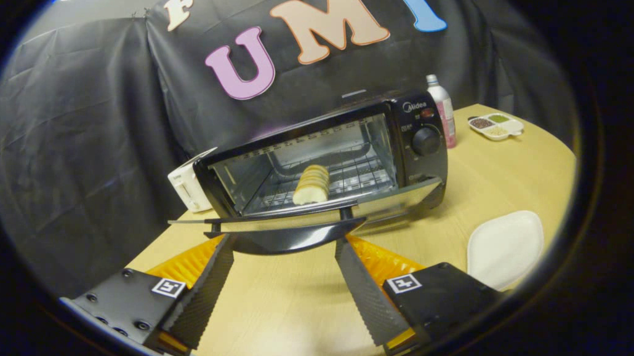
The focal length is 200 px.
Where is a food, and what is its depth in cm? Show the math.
Position in the image: (311, 185)
Edge pixels: (297, 185), (329, 185)
Size in pixels = 329 - 297 = 32 px
True size: about 4.6 cm
Depth = focal length * true size / size in pixels = 200 * 4.6 / 32 = 28.7 cm
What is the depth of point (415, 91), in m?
0.181
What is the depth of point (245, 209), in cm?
32.6
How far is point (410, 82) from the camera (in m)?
0.544
